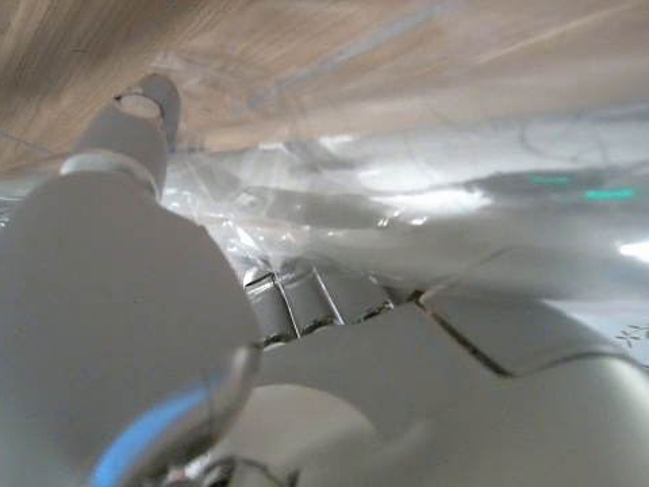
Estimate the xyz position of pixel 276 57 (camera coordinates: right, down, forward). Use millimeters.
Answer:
(-55, -186, 328)

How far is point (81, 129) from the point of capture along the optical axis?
50.5 cm

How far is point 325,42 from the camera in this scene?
0.32m

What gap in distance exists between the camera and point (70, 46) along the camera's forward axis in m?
0.34

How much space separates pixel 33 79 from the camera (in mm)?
386

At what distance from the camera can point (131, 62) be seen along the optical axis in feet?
1.21

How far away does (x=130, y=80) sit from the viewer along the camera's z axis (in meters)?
0.40

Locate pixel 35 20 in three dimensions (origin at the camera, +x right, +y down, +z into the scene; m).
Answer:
(-0.335, -0.238, 0.306)

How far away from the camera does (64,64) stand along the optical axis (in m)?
0.37

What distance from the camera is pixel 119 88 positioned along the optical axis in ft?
1.35

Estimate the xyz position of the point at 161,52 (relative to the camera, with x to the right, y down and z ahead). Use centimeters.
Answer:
(-20.3, -21.8, 35.1)

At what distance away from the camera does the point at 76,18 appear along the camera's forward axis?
307 millimetres
